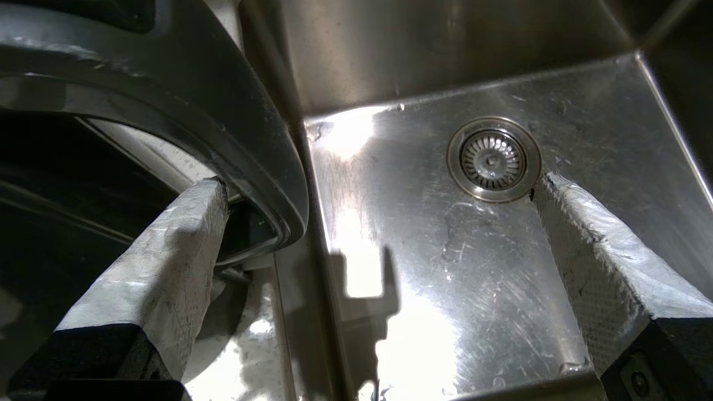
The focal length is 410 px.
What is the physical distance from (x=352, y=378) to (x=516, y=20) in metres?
0.433

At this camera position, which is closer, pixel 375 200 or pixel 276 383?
pixel 276 383

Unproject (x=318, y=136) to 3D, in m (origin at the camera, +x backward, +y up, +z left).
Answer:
(-0.530, 0.082, 0.050)

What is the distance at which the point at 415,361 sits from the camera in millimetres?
447

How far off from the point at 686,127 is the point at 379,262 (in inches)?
16.34

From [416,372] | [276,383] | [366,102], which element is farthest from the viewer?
[366,102]

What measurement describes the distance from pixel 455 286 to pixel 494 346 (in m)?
0.077

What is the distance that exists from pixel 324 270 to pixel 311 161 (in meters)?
0.139

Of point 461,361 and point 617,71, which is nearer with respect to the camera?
point 461,361

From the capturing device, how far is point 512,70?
54.1 cm

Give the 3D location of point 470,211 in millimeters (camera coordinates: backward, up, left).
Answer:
(-505, -14, -139)

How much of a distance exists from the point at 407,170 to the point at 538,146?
170 millimetres

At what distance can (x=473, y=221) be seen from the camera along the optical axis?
1.643 feet

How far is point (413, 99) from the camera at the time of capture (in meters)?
0.546

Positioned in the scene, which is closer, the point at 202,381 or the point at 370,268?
the point at 202,381

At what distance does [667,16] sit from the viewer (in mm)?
497

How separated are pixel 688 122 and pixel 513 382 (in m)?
0.382

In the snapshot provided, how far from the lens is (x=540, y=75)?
0.554 metres

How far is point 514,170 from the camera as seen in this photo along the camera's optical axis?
521 millimetres

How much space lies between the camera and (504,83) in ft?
1.814

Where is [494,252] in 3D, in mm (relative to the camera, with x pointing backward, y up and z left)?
(-489, -62, -164)

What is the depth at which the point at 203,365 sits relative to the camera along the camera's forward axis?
24.3cm

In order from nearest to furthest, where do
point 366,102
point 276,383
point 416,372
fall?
1. point 276,383
2. point 416,372
3. point 366,102
